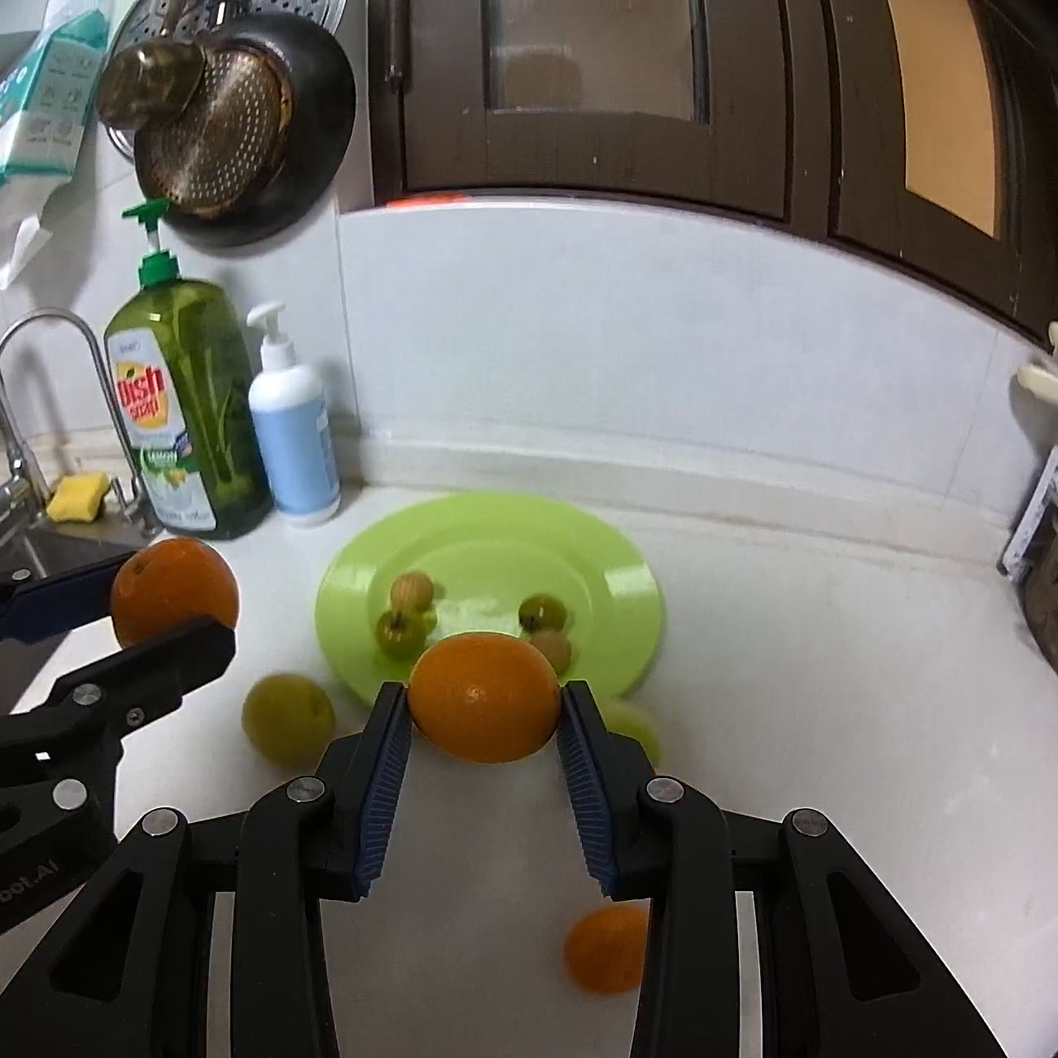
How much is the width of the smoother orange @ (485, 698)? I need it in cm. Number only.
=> 3.5
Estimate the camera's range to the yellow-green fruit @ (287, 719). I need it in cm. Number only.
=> 21.7
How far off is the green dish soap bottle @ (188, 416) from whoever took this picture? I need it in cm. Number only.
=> 32.0
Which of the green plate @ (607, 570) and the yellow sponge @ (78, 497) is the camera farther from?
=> yellow sponge
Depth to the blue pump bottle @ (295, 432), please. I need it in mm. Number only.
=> 351
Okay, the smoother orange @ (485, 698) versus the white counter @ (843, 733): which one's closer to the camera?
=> smoother orange
